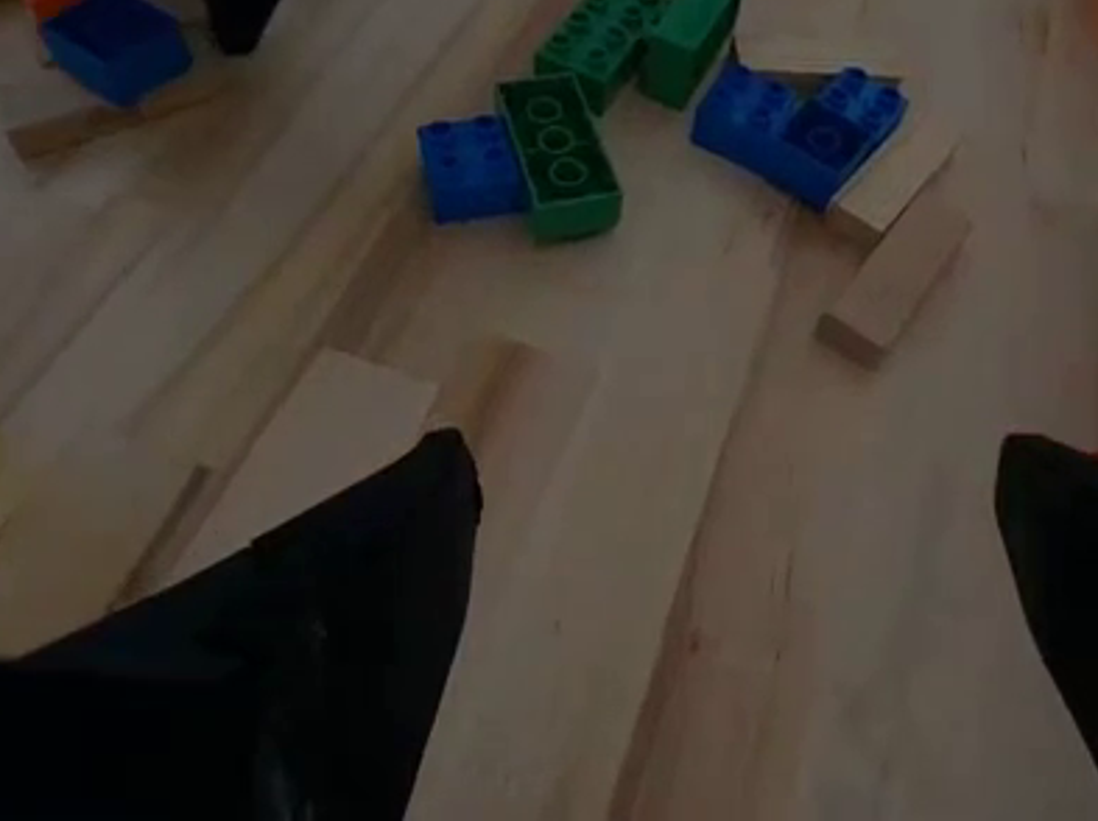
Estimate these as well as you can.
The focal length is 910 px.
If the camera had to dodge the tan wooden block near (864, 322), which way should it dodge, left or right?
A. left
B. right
A. left
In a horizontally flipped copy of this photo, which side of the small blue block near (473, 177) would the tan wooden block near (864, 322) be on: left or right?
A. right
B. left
B. left
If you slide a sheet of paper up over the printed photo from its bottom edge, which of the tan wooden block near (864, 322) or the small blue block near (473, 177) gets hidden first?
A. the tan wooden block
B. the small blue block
A. the tan wooden block
